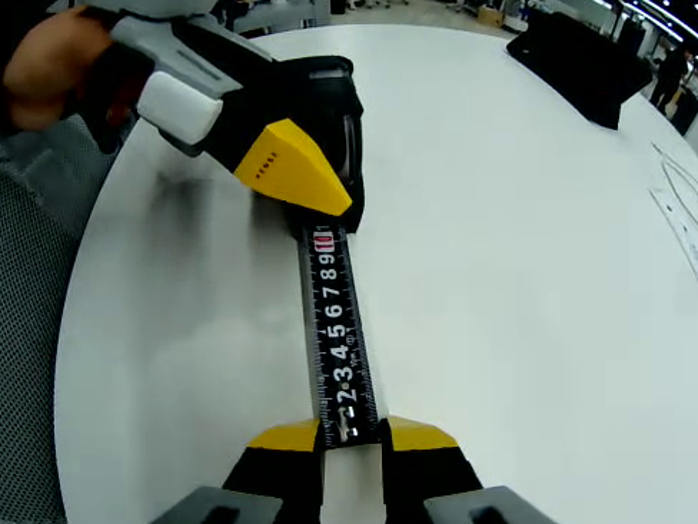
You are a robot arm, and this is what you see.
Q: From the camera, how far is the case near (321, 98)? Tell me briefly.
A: About 120 millimeters.
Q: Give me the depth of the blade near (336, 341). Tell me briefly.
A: The depth is 123 millimeters.
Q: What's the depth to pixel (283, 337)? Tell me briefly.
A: Depth: 142 millimeters.
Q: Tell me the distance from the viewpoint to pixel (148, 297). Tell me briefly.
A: The camera is 153 millimeters from pixel (148, 297).
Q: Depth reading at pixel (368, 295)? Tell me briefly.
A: Maybe 153 millimeters.
